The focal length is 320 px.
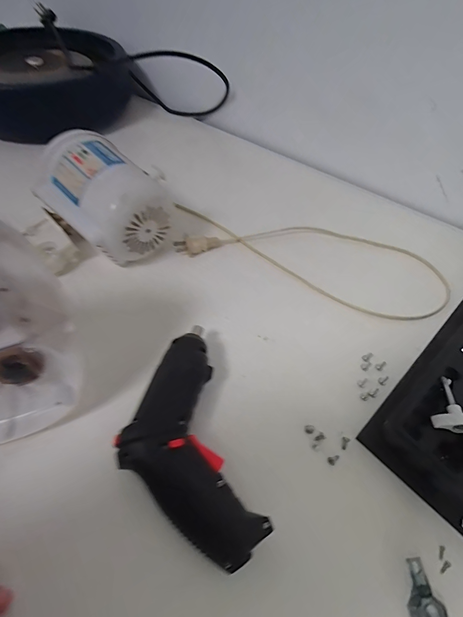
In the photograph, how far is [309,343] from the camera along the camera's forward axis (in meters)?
0.337

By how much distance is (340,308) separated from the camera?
0.366 metres

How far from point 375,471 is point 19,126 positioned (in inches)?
31.43

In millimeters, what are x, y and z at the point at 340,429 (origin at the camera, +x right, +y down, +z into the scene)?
(96, 107, 281)

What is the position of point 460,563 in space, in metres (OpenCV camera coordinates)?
(0.164, 0.183, 0.229)

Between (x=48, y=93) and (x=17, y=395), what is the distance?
477mm

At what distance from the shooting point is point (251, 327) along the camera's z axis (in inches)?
13.46

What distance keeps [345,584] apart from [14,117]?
802 millimetres

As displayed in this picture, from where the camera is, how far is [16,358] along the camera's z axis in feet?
0.775

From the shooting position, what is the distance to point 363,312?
0.364 meters

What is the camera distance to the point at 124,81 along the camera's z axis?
0.599 m

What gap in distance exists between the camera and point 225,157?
633 mm

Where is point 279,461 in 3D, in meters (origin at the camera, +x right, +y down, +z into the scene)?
(0.040, 0.127, 0.265)

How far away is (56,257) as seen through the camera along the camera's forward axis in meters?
0.355

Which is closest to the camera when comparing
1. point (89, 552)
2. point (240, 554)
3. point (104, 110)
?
point (240, 554)

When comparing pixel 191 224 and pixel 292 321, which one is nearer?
pixel 292 321

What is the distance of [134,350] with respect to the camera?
0.990ft

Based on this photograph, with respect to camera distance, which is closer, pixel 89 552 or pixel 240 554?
pixel 240 554

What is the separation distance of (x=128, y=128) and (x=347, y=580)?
0.680 metres

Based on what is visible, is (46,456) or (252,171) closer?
(46,456)

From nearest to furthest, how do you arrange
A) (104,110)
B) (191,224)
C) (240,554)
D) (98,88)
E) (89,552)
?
(240,554) → (89,552) → (191,224) → (98,88) → (104,110)

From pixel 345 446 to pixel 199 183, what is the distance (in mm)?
539

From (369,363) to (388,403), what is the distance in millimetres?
42
